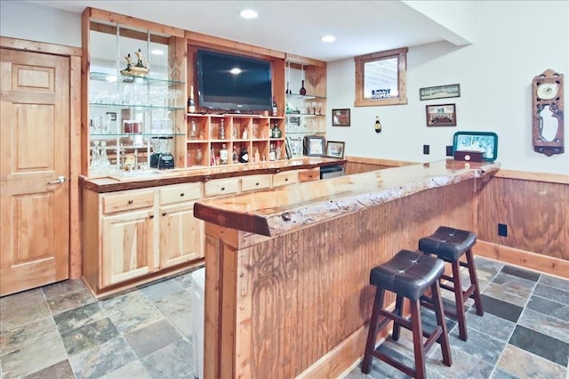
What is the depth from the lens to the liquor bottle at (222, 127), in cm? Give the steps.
Edge pixels: (222, 118), (222, 139)
Actual size across the line of sight ≈ 24.4 cm
Size in the image = 139 - 118 = 21 px
Focal length ≈ 360 px
Distance = focal length × actual size / size in the image = 360 × 24.4 / 21 = 418.3 cm
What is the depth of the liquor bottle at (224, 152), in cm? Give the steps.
Edge pixels: (223, 144), (224, 164)
Actual size across the line of sight ≈ 24.0 cm
Size in the image = √((224 - 223)² + (164 - 144)²) = 20 px
Distance = focal length × actual size / size in the image = 360 × 24.0 / 20 = 432.0 cm
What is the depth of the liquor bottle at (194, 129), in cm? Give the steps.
Edge pixels: (192, 119), (193, 139)
Actual size across the line of sight ≈ 23.1 cm
Size in the image = √((193 - 192)² + (139 - 119)²) = 20 px
Distance = focal length × actual size / size in the image = 360 × 23.1 / 20 = 415.8 cm
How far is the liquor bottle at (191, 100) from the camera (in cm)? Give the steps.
Edge pixels: (190, 86), (192, 113)
Actual size across the line of sight ≈ 29.1 cm
Size in the image = √((192 - 190)² + (113 - 86)²) = 27 px
Distance = focal length × actual size / size in the image = 360 × 29.1 / 27 = 388.0 cm
